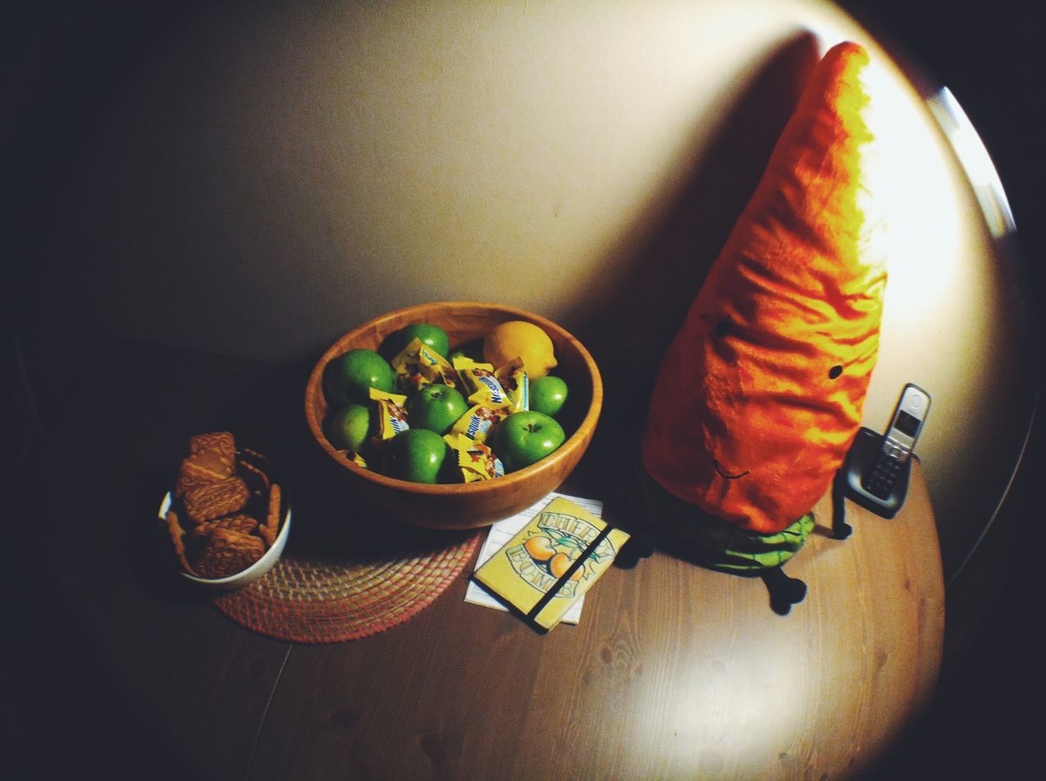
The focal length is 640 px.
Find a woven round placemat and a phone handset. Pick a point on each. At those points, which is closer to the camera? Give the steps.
Woven round placemat: pixel (346, 594), depth: about 63.7 cm
Phone handset: pixel (887, 456), depth: about 74.4 cm
Depths: 63.7 < 74.4
Closer to the camera: woven round placemat
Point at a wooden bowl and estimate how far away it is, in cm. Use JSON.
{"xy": [484, 492], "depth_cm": 58.0}
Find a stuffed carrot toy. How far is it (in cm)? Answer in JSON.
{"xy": [780, 340], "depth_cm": 58.4}
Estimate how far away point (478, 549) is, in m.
0.68
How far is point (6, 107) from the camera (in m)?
0.77
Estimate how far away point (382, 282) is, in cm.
85.1
